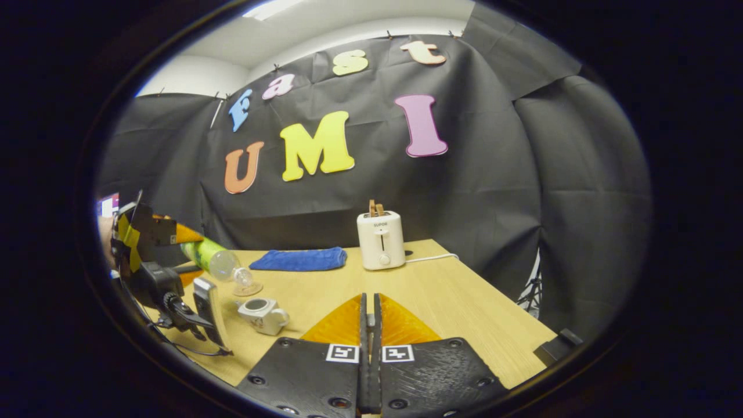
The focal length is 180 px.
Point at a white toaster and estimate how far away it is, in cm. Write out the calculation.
Pixel: (380, 228)
Opposite edges: (359, 242), (402, 237)
Span in pixels = sqrt((402 - 359)^2 + (242 - 237)^2) = 43 px
Actual span: about 12.1 cm
Distance = focal length * actual span / span in pixels = 180 * 12.1 / 43 = 50.7 cm
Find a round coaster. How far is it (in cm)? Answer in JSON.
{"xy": [241, 291], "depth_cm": 35.8}
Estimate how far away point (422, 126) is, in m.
0.626
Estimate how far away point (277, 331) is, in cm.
21.0
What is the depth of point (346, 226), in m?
0.759
